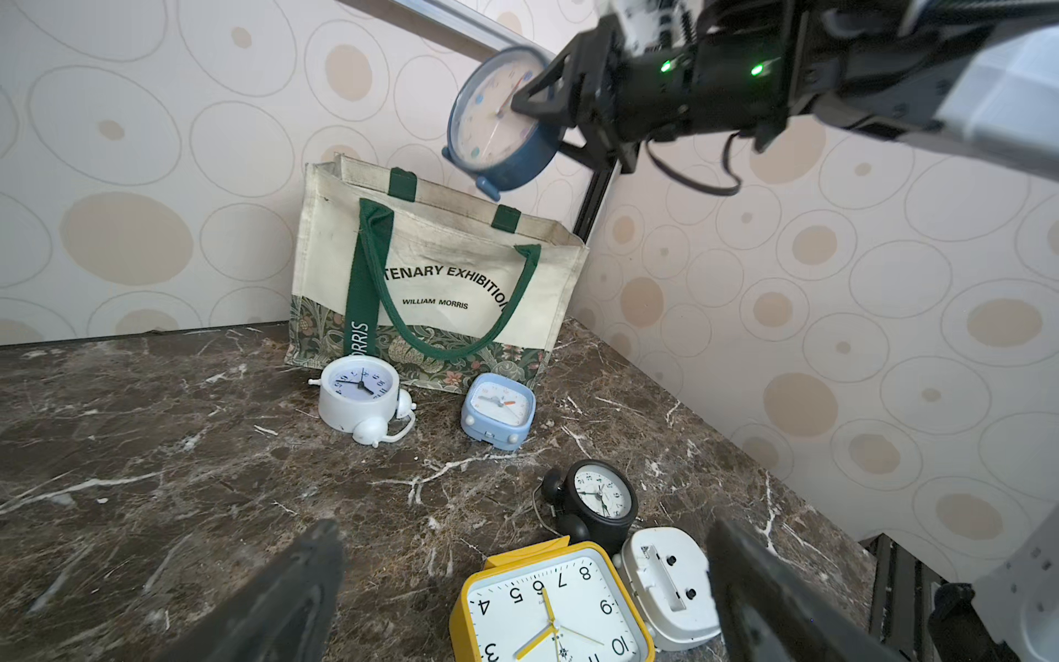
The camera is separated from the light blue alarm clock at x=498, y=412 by 0.481m.
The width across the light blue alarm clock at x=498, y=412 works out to 0.089m.
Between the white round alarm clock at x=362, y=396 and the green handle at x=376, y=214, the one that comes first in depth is the green handle.
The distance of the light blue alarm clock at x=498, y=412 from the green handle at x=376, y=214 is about 0.262m.
